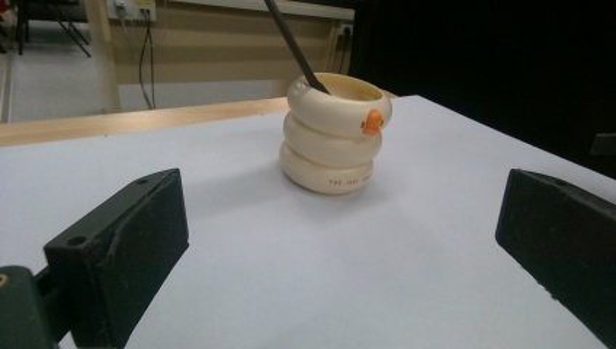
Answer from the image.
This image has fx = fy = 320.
(1) Camera distance of the holder @ <334, 133>, in cm?
Solution: 28.1 centimetres.
(2) What's the depth to the spot at pixel <223, 95>, in cm?
Solution: 224.4 centimetres.
(3) What is the distance between the camera and the spot at pixel <467, 240>, in cm?
Solution: 30.2 centimetres.
(4) What distance is the spot at pixel <122, 287> from the camera at, in cm?
Solution: 6.3 centimetres.
